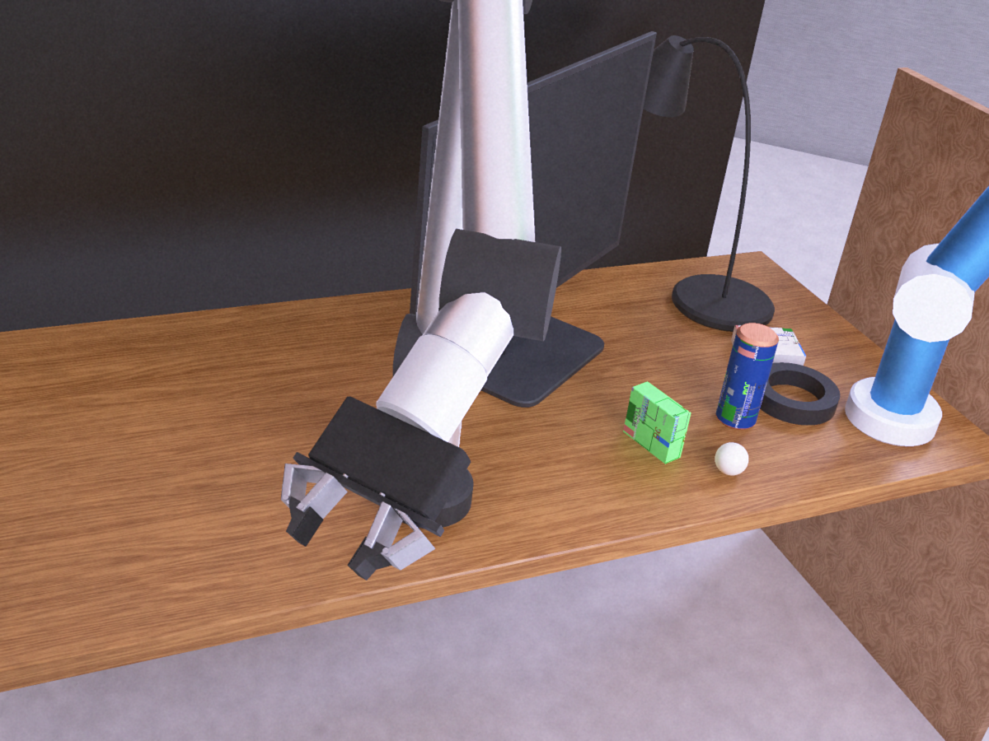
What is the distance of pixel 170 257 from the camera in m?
1.681

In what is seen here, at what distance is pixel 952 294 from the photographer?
134.3 centimetres

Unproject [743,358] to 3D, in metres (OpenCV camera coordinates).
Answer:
(0.310, -0.015, 1.397)

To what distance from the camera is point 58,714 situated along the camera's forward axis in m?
1.788

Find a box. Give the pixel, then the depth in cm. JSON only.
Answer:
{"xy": [656, 422], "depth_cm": 136.8}

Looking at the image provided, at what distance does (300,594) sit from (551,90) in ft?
2.132

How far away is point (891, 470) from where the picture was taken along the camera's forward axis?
141.3cm

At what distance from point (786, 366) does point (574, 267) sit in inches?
12.76

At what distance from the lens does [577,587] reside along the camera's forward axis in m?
2.151

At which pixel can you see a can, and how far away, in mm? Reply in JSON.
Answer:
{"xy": [747, 375], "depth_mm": 1406}

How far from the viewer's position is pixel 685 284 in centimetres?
174.2

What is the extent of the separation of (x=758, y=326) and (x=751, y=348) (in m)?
0.043

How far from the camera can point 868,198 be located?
1929 millimetres

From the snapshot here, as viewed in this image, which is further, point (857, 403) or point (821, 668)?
point (821, 668)

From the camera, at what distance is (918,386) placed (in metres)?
1.436

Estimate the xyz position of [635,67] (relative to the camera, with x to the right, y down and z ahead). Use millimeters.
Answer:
(190, -407, 1512)

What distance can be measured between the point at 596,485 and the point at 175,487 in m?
0.480

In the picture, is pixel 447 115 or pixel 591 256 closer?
pixel 447 115

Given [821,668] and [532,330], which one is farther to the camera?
[821,668]
